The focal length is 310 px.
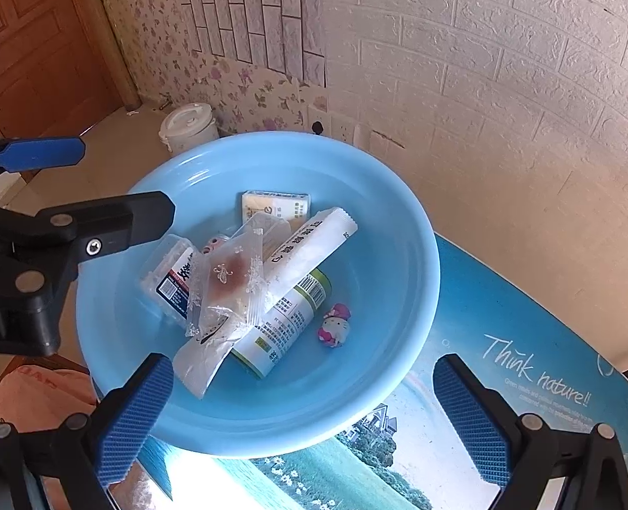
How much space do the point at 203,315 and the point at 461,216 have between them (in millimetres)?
721

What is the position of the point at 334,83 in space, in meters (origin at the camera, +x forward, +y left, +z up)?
(0.722, -0.057, 0.448)

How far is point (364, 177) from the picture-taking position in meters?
0.253

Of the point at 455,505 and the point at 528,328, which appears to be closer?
the point at 455,505

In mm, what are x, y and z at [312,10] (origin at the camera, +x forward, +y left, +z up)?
(579, -3, 595)

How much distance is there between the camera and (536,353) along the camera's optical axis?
0.244 meters

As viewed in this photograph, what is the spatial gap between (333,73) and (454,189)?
42.3cm

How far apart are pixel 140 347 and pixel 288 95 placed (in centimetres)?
88.1

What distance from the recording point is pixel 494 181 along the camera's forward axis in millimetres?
593

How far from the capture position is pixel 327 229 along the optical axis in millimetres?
256

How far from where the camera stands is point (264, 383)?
235mm

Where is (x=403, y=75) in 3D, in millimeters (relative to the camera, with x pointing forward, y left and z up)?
(574, -198, 393)

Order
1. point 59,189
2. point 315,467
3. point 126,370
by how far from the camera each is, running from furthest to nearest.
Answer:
point 59,189
point 315,467
point 126,370

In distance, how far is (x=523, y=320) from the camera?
10.39 inches

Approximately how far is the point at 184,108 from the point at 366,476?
142.6cm

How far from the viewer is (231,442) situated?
0.134 metres

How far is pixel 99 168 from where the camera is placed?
142.3 centimetres

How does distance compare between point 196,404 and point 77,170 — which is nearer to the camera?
point 196,404

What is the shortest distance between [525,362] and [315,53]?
0.796m

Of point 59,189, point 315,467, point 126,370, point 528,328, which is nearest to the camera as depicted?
point 126,370

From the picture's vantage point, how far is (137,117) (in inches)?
66.29

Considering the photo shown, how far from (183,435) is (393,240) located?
0.639ft

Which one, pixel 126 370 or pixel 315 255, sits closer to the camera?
pixel 126 370
